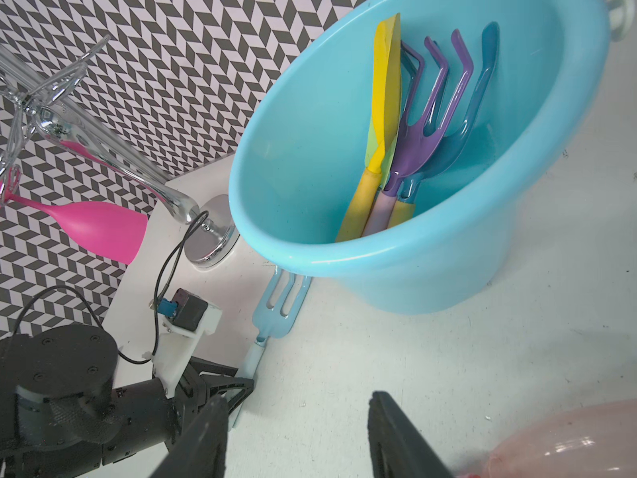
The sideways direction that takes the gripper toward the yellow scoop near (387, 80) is right.
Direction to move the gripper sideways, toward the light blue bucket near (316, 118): right.
